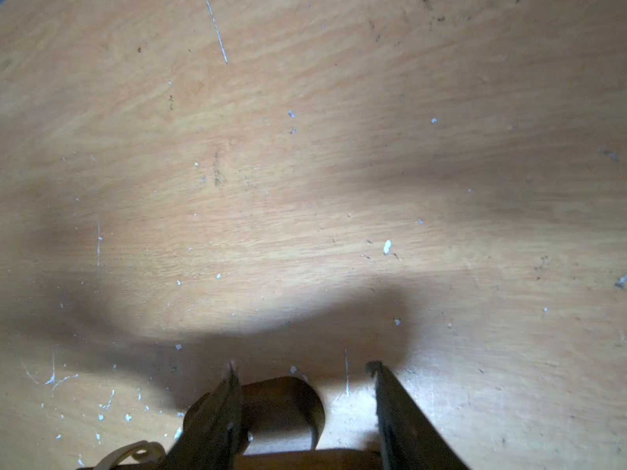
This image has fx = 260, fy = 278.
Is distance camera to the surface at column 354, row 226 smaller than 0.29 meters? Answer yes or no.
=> yes
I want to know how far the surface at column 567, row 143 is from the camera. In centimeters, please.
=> about 13.6 centimeters
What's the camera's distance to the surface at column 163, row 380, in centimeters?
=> about 24.8 centimeters
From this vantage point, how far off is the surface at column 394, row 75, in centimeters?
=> about 16.0 centimeters
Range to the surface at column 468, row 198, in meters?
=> about 0.151 meters
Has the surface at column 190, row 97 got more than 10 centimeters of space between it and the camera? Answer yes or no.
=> yes
